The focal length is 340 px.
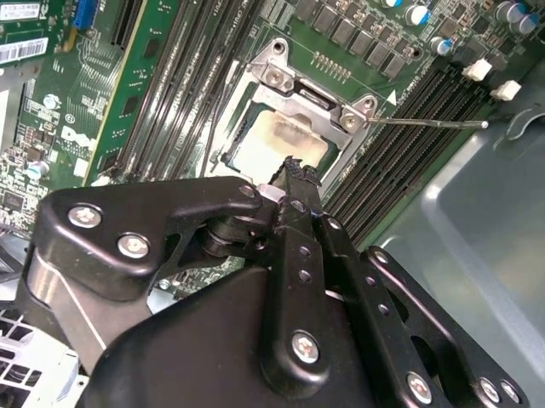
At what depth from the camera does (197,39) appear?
162mm

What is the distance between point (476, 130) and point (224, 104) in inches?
5.61

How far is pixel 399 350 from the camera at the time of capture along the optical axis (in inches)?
2.87

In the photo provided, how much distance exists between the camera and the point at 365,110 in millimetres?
182

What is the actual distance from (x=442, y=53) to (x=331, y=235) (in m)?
0.112

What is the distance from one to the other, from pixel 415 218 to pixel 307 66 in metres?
0.112

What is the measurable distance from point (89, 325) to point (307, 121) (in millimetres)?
146

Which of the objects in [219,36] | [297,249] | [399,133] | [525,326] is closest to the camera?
[297,249]

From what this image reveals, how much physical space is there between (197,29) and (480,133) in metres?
0.162

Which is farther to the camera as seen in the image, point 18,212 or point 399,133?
point 18,212

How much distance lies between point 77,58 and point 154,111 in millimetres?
45

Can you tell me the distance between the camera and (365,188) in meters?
0.207

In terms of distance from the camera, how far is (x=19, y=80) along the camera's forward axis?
14.0 cm

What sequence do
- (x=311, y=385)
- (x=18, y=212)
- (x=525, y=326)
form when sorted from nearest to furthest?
(x=311, y=385), (x=525, y=326), (x=18, y=212)

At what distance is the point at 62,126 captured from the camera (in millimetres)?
187

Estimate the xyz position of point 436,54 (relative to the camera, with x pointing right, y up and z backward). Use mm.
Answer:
(83, 74, -167)

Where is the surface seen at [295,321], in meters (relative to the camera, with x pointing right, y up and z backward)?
(0.005, -0.024, -0.067)

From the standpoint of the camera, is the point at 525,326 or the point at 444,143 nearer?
the point at 525,326

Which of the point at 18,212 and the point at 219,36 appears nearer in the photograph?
the point at 219,36

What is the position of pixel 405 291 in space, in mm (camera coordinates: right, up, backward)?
(42, -28, -106)

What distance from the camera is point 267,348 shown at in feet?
0.204

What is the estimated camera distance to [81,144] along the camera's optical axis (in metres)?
0.193

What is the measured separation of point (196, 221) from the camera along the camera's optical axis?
95mm
